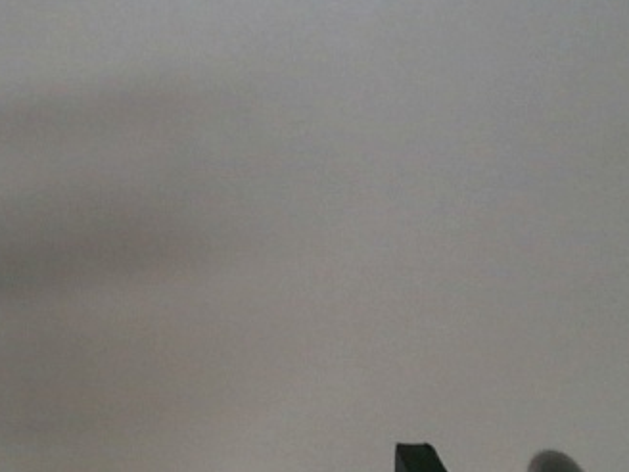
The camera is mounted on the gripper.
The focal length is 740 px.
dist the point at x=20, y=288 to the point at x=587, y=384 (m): 0.47
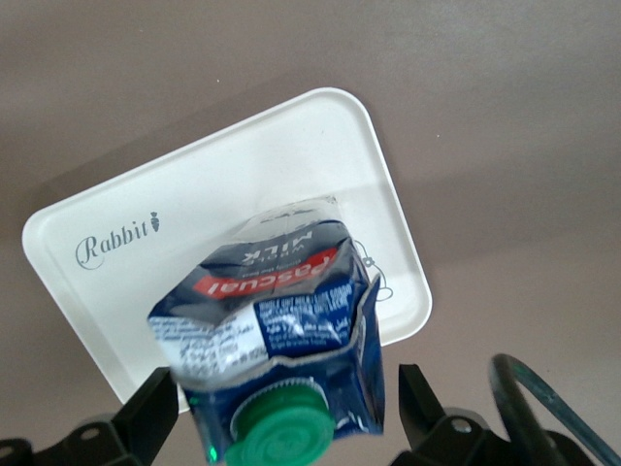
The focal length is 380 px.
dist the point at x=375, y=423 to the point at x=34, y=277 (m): 0.33
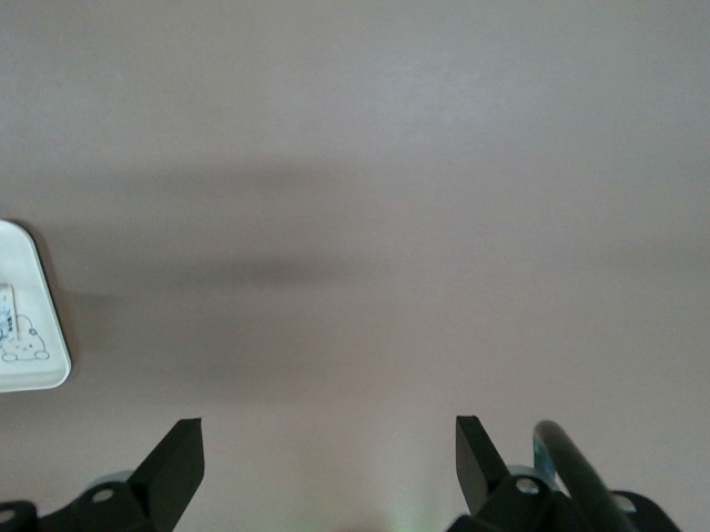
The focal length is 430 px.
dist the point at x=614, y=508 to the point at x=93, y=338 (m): 0.59
